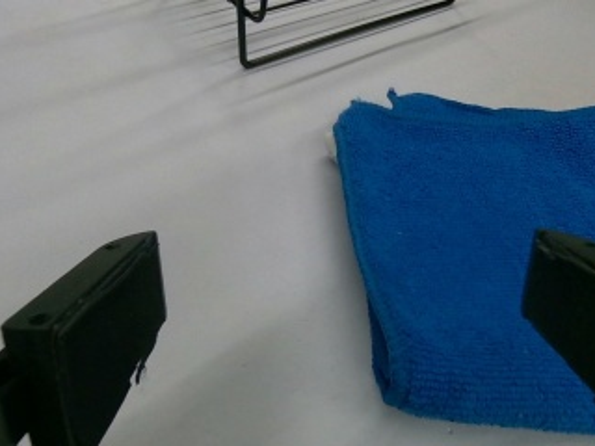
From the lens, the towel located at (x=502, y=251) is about 16.5cm away.
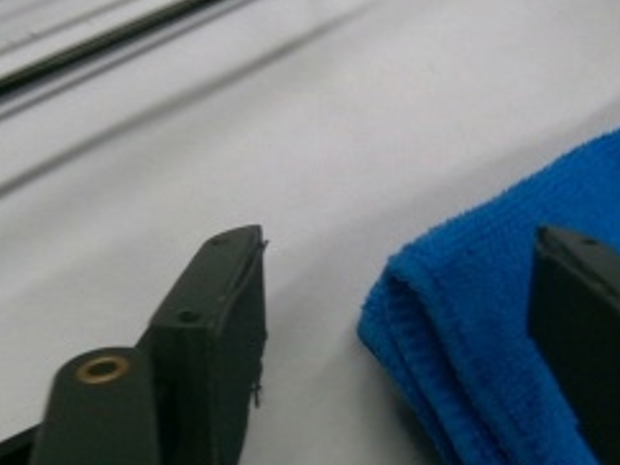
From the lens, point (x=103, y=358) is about 6.7cm away.
